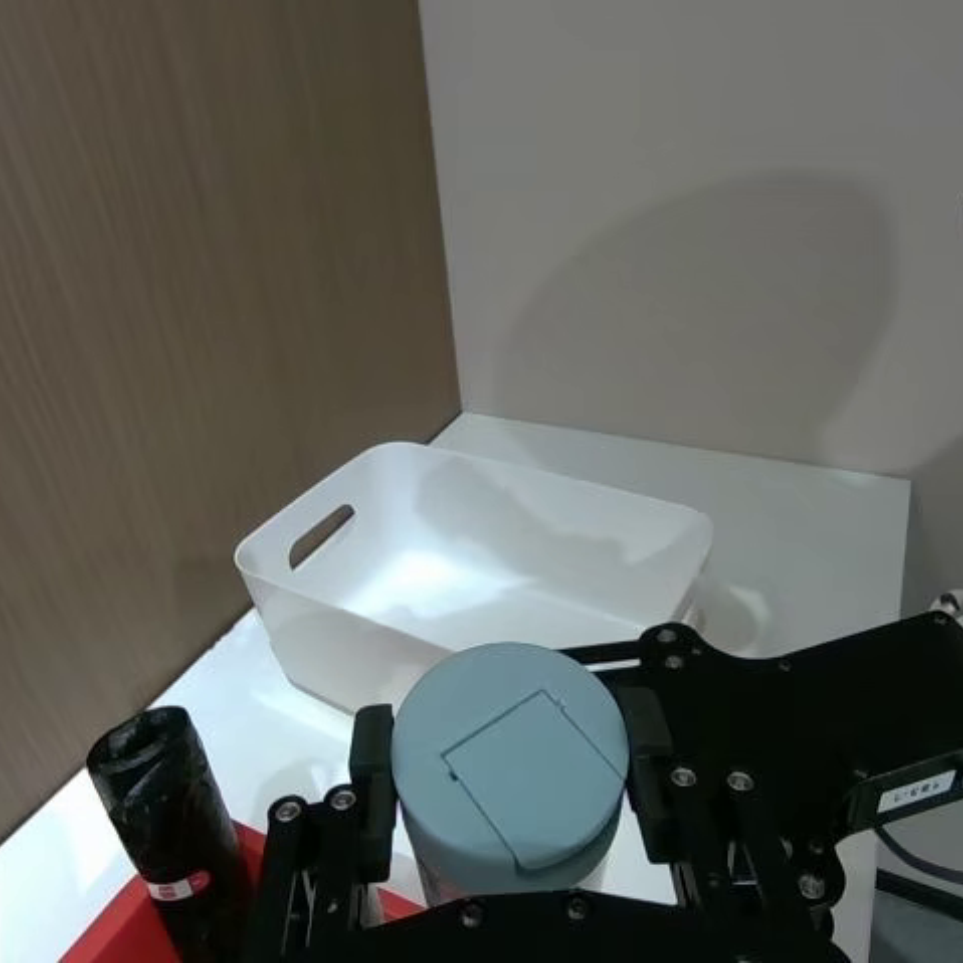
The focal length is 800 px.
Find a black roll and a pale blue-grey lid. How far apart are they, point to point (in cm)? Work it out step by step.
Black roll: at (147, 766), depth: about 34.4 cm
Pale blue-grey lid: at (509, 746), depth: about 16.8 cm
Difference across the image: about 16.7 cm
Depth difference = 34.4 - 16.8 = 17.6 cm
Distance = sqrt(difference across the image^2 + depth difference^2) = sqrt(16.7^2 + 17.6^2) = 24.3 cm
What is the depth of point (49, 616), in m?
0.513
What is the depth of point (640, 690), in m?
0.177
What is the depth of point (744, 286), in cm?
73.8
